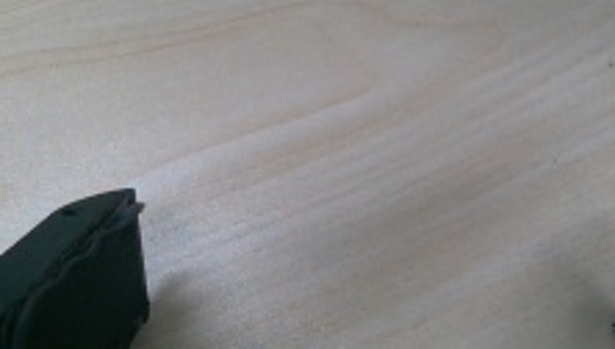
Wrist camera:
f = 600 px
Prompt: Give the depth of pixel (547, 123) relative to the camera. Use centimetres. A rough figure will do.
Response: About 12 centimetres.

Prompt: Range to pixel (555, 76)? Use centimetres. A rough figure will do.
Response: About 12 centimetres.

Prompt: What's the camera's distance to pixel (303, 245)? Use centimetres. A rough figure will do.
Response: About 11 centimetres.

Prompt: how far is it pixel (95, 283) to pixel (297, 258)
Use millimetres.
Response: About 40 millimetres.

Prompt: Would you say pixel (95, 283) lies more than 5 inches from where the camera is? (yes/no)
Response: No.

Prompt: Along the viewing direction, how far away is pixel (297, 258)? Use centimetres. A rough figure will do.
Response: About 11 centimetres.

